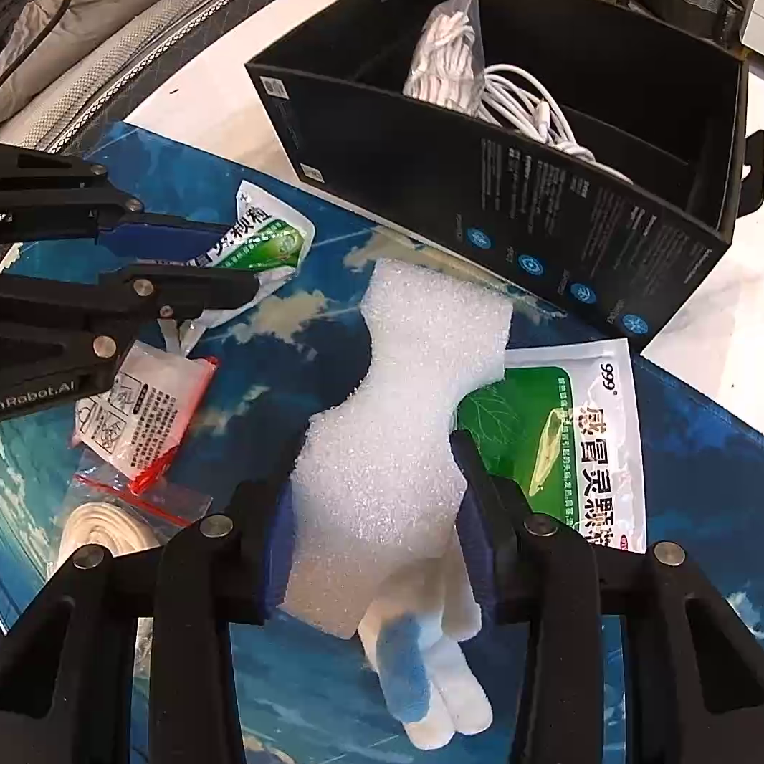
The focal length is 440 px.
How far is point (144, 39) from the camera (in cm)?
61.0
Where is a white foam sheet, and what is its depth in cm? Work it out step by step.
Pixel: (377, 481)
Opposite edges: (308, 428), (463, 478)
Size in the image = √((463 − 308)² + (478 − 428)²) = 163 px
Actual size ≈ 3.8 cm
Distance from the camera = focal length × actual size / size in the image = 440 × 3.8 / 163 = 10.3 cm
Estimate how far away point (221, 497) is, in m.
0.147
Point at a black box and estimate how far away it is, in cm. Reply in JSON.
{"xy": [651, 96], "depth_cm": 14.6}
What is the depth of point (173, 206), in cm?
21.3
